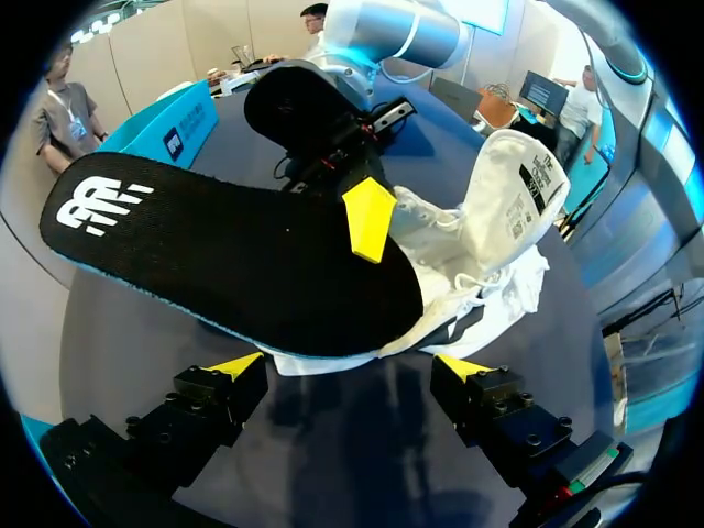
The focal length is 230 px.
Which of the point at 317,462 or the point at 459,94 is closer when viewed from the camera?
the point at 317,462

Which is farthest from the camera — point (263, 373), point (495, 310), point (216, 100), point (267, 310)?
point (216, 100)

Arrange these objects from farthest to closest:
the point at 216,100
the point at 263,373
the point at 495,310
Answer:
the point at 216,100 > the point at 495,310 > the point at 263,373

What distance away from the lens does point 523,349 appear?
0.192m

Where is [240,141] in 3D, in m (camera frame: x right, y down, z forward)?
(-0.223, -0.261, 0.384)

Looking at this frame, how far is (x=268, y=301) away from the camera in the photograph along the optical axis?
8.3 centimetres

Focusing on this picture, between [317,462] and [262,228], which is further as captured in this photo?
[317,462]

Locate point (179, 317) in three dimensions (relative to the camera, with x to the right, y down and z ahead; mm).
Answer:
(-191, 54, 206)

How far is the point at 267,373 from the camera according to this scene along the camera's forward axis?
18.5 centimetres

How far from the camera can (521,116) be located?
1.327m

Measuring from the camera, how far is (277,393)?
177 mm

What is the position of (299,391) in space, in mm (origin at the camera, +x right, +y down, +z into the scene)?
(-43, 105, 179)

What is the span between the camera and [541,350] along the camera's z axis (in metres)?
0.189

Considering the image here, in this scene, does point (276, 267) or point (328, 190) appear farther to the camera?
point (328, 190)

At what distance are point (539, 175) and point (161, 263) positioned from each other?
17.8cm

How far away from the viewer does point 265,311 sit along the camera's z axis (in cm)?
8.1

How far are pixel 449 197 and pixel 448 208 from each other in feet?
0.081

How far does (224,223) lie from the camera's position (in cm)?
8.1

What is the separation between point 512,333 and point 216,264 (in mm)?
268

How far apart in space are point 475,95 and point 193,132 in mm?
1436

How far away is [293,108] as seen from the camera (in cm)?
13.4

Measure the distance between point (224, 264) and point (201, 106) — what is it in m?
0.561

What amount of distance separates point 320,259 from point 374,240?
0.094 ft
